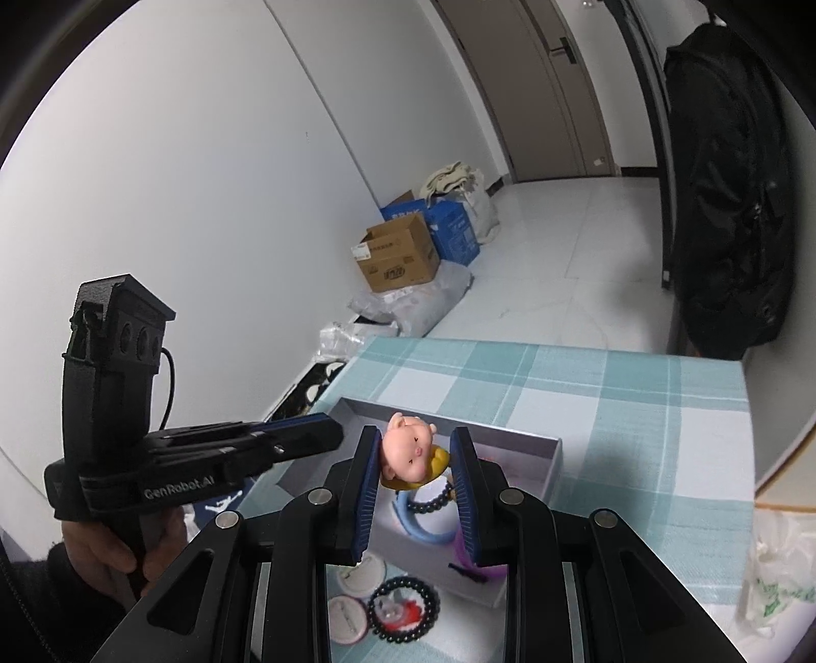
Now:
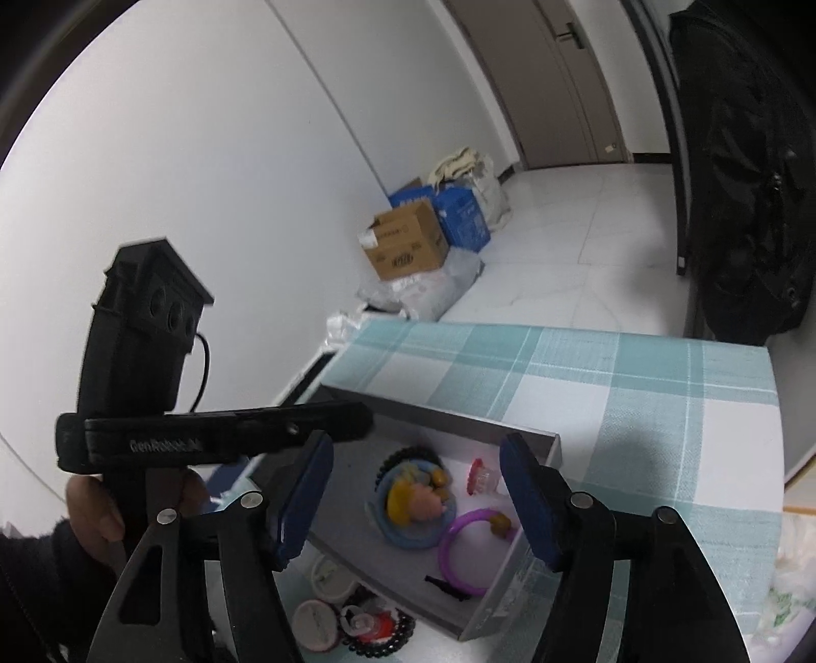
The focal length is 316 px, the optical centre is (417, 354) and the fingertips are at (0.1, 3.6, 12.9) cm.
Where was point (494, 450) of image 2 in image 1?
[506, 453]
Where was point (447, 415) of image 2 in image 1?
[456, 423]
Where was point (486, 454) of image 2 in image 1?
[500, 458]
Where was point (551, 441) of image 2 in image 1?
[555, 445]
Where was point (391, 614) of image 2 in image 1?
[416, 602]
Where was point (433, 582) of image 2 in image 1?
[455, 569]
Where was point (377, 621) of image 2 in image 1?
[405, 609]
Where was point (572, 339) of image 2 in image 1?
[565, 356]
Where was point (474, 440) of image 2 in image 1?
[487, 446]
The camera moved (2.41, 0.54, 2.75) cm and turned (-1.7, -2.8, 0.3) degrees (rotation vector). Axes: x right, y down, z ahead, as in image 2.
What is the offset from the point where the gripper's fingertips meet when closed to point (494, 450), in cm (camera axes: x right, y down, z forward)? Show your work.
In image 1: (506, 453)
Lens distortion: small
Without the rotation = (506, 453) rotated by (1.7, 2.8, -0.3) degrees = (523, 444)
Disparity in x = 523 - 494 = 29 px
Pixels from centre = 523 - 417 = 106 px
Depth = (focal length * move right - pixels from centre * move ahead) / disparity = (316 * 2.41 - 106 * 2.75) / 29 = (761.56 - 291.5) / 29 = 470.06 / 29 = 16.2 cm
Right of the camera ≈ 4.2 cm
Down from the camera ≈ 5.2 cm
Offset = (right, down, depth) - fingertips = (4.2, 5.2, 16.2) - (0.1, 3.6, 12.9) = (4.1, 1.6, 3.3) cm
Would closing now pinch that exact spot? no
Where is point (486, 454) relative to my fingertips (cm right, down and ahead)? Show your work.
In image 1: (500, 458)
Lens distortion: too large to triangulate
Depth ≈ 17.3 cm
Right of the camera ≈ 4.0 cm
Down from the camera ≈ 5.8 cm
Offset = (right, down, depth) - fingertips = (4.0, 5.8, 17.3) - (0.1, 3.6, 12.9) = (3.9, 2.2, 4.4) cm
Would closing now pinch that exact spot? no
